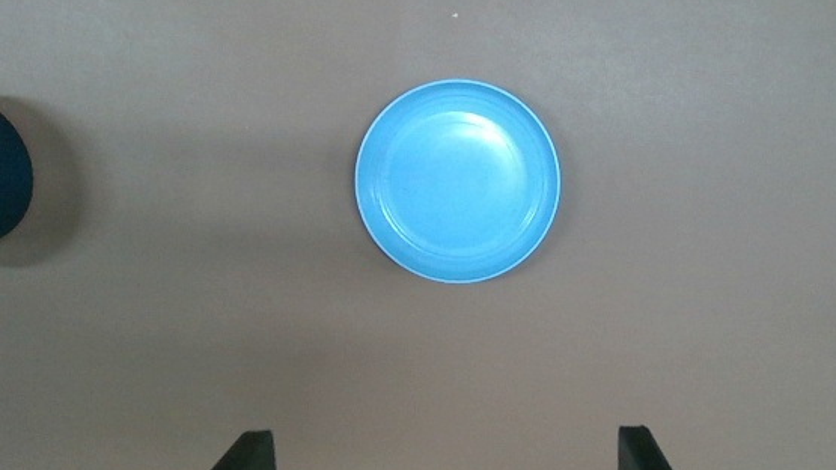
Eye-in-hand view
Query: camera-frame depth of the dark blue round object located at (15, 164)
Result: 0.555 meters
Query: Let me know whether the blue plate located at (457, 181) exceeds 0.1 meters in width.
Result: yes
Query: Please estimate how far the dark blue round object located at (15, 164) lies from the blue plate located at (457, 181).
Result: 0.424 meters
